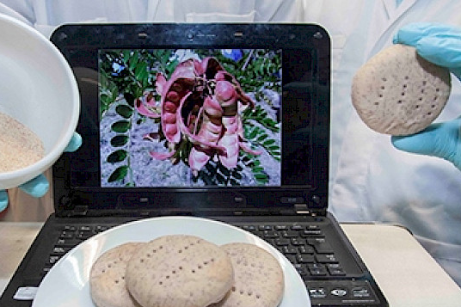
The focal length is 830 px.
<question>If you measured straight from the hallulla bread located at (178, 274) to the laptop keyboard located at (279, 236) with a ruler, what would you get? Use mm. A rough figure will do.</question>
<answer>About 176 millimeters apart.</answer>
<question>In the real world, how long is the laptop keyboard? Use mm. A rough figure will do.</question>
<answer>237 millimeters or so.</answer>
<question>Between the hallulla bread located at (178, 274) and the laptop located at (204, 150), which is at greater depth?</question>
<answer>My answer is the laptop.</answer>
